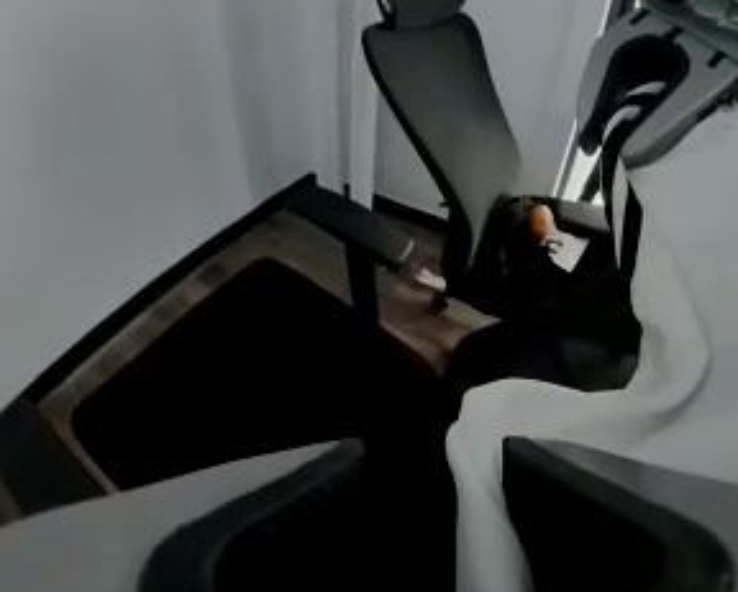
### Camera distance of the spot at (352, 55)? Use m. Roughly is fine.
Approx. 1.14 m

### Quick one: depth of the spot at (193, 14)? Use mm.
Approx. 1020 mm

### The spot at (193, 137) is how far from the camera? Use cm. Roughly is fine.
Approx. 127 cm

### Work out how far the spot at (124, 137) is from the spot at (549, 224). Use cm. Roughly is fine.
Approx. 128 cm

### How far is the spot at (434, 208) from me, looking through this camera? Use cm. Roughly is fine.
Approx. 161 cm

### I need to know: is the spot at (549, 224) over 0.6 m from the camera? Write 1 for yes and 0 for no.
1

